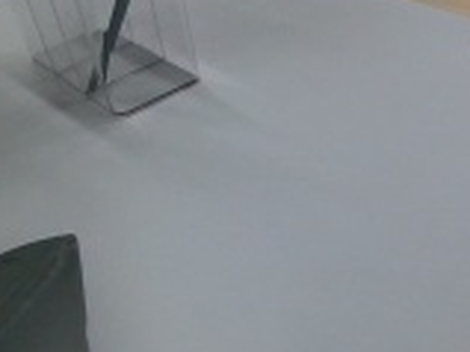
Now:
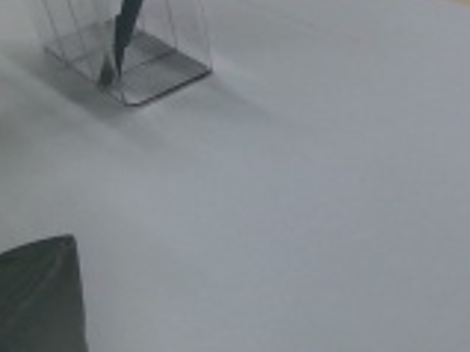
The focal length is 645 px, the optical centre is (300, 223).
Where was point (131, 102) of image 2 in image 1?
[118, 110]
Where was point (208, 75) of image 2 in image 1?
[195, 83]
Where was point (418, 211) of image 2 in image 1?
[404, 214]
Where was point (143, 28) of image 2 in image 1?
[131, 38]
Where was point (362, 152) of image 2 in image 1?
[348, 156]
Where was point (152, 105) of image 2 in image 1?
[139, 113]
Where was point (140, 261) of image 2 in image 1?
[128, 267]
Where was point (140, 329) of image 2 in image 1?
[128, 334]
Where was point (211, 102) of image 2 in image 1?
[199, 109]
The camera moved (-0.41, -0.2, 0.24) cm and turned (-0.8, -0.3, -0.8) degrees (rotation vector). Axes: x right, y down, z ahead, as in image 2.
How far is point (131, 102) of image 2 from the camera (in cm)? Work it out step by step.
Match in image 1: (118, 110)
Lens distortion: small
Corrected for the turn = (118, 110) rotated by (0.8, 0.3, 0.8) degrees = (123, 98)
Shift in x = 123 - 131 = -8 px, too small to triangulate
Depth by eye ≈ 36.0 cm
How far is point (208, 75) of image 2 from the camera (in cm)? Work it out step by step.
Match in image 1: (195, 83)
Lens distortion: small
Corrected for the turn = (195, 83) rotated by (0.8, 0.3, 0.8) degrees = (200, 72)
Shift in x = 200 - 208 = -8 px, too small to triangulate
Depth by eye ≈ 38.4 cm
